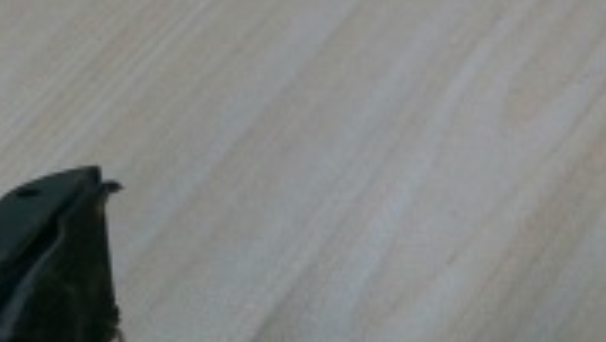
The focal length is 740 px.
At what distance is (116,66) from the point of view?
0.160m

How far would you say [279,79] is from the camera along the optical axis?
0.497 feet

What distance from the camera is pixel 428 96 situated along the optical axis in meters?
0.144

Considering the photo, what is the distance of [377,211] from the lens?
0.437 ft

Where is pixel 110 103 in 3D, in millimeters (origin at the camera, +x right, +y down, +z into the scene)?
(-40, -14, 155)

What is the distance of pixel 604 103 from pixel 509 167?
23 mm

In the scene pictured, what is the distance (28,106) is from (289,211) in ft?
0.208

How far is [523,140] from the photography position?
13.6cm

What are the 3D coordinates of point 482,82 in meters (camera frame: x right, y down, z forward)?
(0.036, -0.017, 0.144)

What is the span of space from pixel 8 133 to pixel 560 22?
0.382ft

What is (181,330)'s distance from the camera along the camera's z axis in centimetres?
12.7

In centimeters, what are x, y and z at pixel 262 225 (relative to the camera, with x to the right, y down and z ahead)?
(-0.7, 1.0, 13.5)

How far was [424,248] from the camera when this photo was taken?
5.04 inches

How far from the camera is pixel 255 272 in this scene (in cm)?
13.1

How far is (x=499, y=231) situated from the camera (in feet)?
0.419

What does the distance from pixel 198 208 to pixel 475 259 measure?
0.169 feet

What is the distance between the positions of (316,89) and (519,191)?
45 millimetres
